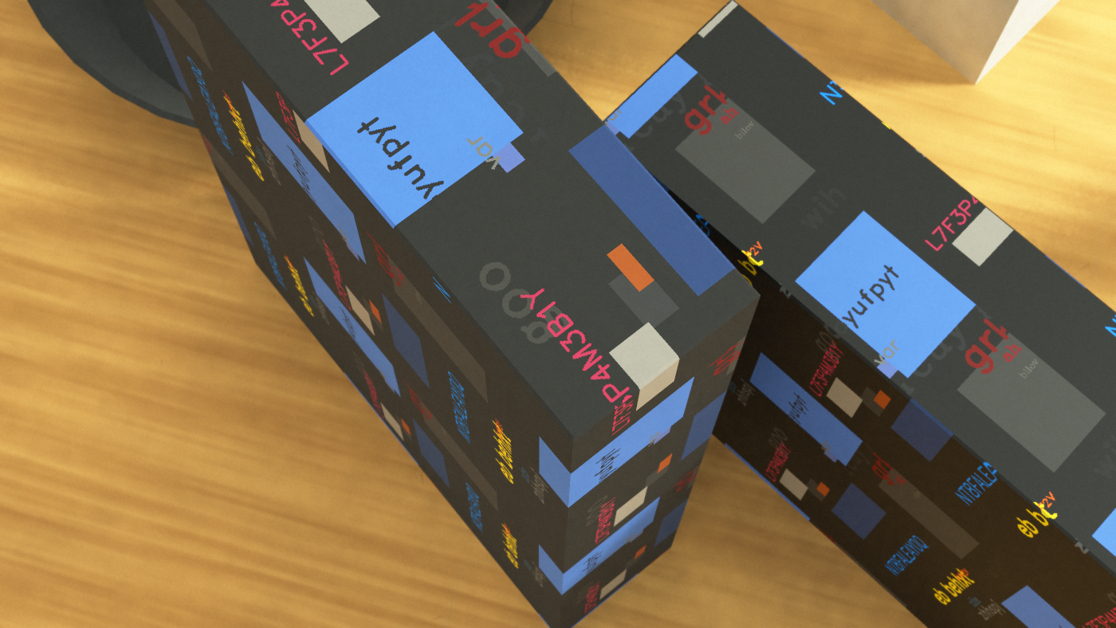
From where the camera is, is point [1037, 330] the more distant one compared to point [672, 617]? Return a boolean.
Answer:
False
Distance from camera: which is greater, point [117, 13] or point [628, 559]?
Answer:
Point [117, 13].
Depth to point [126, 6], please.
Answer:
71.5 centimeters.
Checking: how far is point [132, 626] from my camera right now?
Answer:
63.1 centimeters.
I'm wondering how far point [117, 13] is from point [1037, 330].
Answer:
41.5 centimeters.
